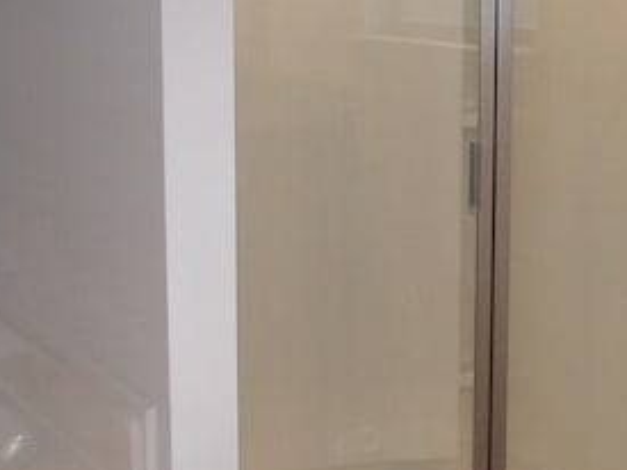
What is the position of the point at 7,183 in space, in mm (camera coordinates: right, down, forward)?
(-608, -103, 3195)

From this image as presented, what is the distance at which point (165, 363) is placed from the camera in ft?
8.04

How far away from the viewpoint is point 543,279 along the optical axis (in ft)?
10.9

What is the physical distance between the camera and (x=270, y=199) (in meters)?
3.19

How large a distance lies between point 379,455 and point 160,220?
3.83 feet

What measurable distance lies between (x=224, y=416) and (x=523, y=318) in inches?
39.4

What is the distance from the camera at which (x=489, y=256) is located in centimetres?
313

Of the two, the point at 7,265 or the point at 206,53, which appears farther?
the point at 7,265

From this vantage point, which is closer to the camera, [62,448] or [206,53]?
[206,53]

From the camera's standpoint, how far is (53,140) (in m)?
2.90

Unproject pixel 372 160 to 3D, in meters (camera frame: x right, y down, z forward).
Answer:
(0.12, -0.15, 3.25)

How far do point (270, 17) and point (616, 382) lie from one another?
108 cm

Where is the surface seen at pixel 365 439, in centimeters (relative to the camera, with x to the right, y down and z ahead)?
(11, 44, 340)

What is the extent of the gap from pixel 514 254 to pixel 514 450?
0.42m

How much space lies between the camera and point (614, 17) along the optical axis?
10.6 feet

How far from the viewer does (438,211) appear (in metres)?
3.22

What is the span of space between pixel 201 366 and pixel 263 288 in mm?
781

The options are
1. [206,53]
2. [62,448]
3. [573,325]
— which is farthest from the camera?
[573,325]

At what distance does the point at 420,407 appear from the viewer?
332 cm

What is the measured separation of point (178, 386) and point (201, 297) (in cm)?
14

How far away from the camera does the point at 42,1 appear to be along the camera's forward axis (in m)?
2.88

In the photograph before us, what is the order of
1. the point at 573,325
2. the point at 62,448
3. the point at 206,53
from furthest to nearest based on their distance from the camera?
the point at 573,325 > the point at 62,448 > the point at 206,53
